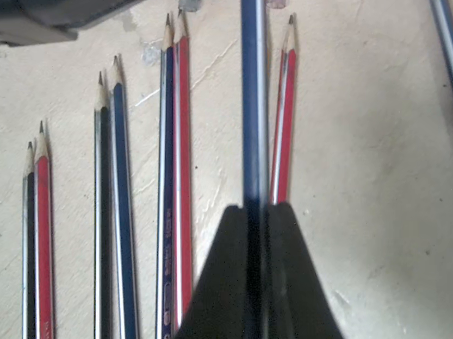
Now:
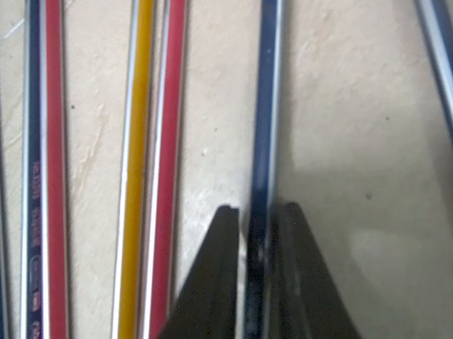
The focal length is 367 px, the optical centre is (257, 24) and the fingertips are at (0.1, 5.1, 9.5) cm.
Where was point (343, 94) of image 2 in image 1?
[409, 180]
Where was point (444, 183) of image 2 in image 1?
out of view
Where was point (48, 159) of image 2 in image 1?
[181, 208]
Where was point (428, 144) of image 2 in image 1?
out of view
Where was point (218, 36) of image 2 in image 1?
[316, 127]
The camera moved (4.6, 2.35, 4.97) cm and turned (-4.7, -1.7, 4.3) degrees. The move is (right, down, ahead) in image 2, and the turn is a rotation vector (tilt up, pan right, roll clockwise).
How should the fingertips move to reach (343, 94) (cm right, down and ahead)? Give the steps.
Match in image 1: (409, 180)
Lens distortion: small
Corrected for the turn = (409, 180) rotated by (4.7, 1.7, -4.3) degrees = (427, 135)
Disparity in x = 427 - 343 = 84 px
Pixels from centre = 427 - 257 = 170 px
Depth = (focal length * move right - pixels from centre * move ahead) / disparity = (367 * 4.6 - 170 * 4.97) / 84 = (1688.2 - 844.9) / 84 = 843.3 / 84 = 10.0 cm
Right of the camera = (x - centre x) * depth / focal length = (343 - 257) * 10.0 / 367 = 2.3 cm
Down from the camera = (y - centre y) * depth / focal length = (94 - 24) * 10.0 / 367 = 1.9 cm
From the fingertips = (right, down, depth) - fingertips = (2.3, 1.9, 10.0) - (0.1, 5.1, 9.5) = (2.2, -3.2, 0.5) cm
If I closed now, would that point be between the fingertips? no
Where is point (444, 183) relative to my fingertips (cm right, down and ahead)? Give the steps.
Match in image 1: out of view, so can't triangulate
Depth ~ 8.8 cm
Right of the camera ~ 4.5 cm
Down from the camera ~ 3.6 cm
From the fingertips = (right, down, depth) - fingertips = (4.5, 3.6, 8.8) - (0.1, 5.1, 9.5) = (4.4, -1.5, -0.7) cm
If I closed now, would that point be between the fingertips? maybe
